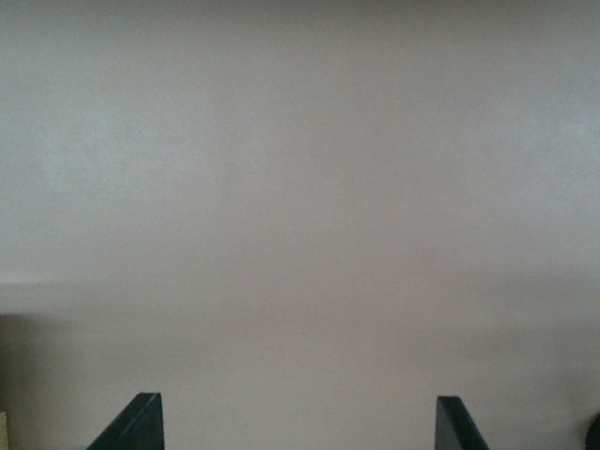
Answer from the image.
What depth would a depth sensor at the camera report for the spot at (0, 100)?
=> approximately 22.1 in
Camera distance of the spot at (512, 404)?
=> approximately 21.1 in
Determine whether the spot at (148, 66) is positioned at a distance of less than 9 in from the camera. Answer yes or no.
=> no
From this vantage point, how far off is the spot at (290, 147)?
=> approximately 21.2 in
